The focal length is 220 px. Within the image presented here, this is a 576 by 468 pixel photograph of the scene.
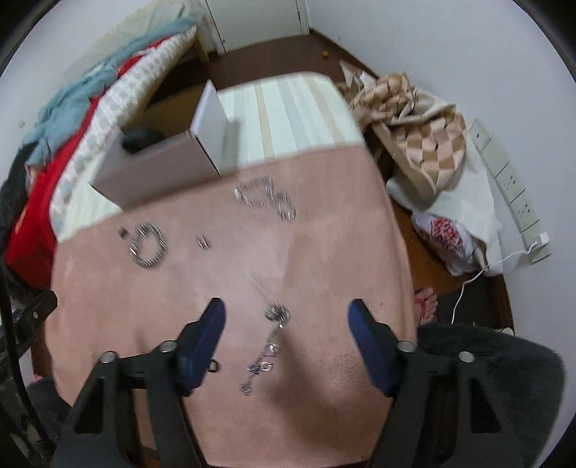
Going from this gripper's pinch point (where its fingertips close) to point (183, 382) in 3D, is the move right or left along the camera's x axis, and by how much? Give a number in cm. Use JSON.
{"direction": "left", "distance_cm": 3.7}

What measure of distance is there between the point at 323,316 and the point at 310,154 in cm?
17.2

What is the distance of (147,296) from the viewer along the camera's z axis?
0.205 meters

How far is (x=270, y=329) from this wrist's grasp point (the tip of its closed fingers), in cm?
6.1

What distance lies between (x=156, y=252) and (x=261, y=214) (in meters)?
0.130

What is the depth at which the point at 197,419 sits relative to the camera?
0.494 ft

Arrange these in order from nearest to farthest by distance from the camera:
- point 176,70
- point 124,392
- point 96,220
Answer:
1. point 124,392
2. point 96,220
3. point 176,70

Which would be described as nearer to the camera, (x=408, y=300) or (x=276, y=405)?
(x=276, y=405)

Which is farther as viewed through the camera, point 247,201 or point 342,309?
point 247,201

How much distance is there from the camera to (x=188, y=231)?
22.5cm

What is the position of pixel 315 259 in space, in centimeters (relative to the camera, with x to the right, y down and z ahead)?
(2.6, 1.3, 19.3)

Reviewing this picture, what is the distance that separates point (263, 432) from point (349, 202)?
0.230 metres

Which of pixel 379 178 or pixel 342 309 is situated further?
pixel 379 178

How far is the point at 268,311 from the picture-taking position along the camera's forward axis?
0.599 feet

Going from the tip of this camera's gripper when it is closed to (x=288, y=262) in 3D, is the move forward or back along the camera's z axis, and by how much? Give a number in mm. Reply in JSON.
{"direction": "forward", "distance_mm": 67}

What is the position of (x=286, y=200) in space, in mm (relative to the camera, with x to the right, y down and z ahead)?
(0, -44, 219)

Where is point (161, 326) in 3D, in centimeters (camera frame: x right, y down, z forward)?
(-12.8, 8.4, 19.0)

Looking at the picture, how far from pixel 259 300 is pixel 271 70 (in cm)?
155.8

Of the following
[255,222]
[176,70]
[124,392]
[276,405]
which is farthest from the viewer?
[176,70]

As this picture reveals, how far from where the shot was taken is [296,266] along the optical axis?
194 mm

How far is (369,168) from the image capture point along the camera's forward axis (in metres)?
0.219

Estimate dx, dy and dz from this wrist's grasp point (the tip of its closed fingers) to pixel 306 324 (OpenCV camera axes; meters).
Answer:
(0.015, 0.029, 0.045)

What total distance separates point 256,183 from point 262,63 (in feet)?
5.319

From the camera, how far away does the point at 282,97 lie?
286 mm

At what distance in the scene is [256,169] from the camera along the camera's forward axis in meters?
0.241

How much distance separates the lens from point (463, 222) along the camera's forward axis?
1.366 ft

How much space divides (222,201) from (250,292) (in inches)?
4.12
